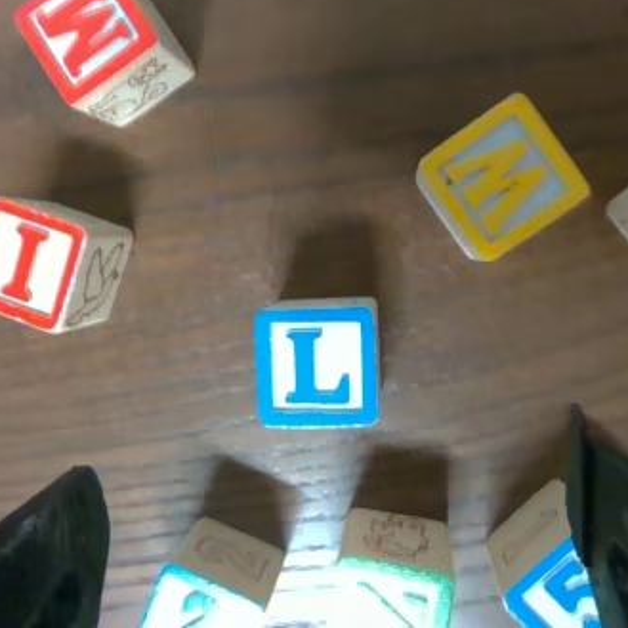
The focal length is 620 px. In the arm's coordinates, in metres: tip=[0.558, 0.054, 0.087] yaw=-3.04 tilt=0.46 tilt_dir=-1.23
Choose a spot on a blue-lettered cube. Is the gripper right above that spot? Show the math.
Blue-lettered cube: at (315, 333)
Going straight down, the gripper lands at: (348, 425)
Offset right in the image ≈ -0.008 m
Offset up in the image ≈ 0.023 m
Image right, in the arm's axes = (cos(yaw), sin(yaw)) = (cos(-3.04), sin(-3.04)) = (-0.995, -0.101)
Image up, in the arm's axes = (-sin(yaw), cos(yaw)) = (0.101, -0.995)
Move = offset right × image right + offset up × image up = -0.008 × (-0.995, -0.101) + 0.023 × (0.101, -0.995) = (0.010, -0.022) m
Target = tip + move = (0.558, 0.054) + (0.010, -0.022) = (0.568, 0.032) m
Length of the move = √(0.010² + (-0.022)²) = 0.024 m
Lined up (within 0.02 m)? 0.024 ≥ 0.02, so no
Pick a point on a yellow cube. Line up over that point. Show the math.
Yellow cube: at (499, 178)
Going straight down, the gripper lands at: (348, 425)
Offset right in the image ≈ 0.036 m
Offset up in the image ≈ 0.061 m
Image right, in the arm's axes = (cos(yaw), sin(yaw)) = (cos(-3.04), sin(-3.04)) = (-0.995, -0.101)
Image up, in the arm's axes = (-sin(yaw), cos(yaw)) = (0.101, -0.995)
Move = offset right × image right + offset up × image up = 0.036 × (-0.995, -0.101) + 0.061 × (0.101, -0.995) = (-0.030, -0.064) m
Target = tip + move = (0.558, 0.054) + (-0.030, -0.064) = (0.528, -0.010) m
Length of the move = √((-0.030)² + (-0.064)²) = 0.071 m
Lined up to begin with (within 0.02 m)? 0.071 ≥ 0.02, so no
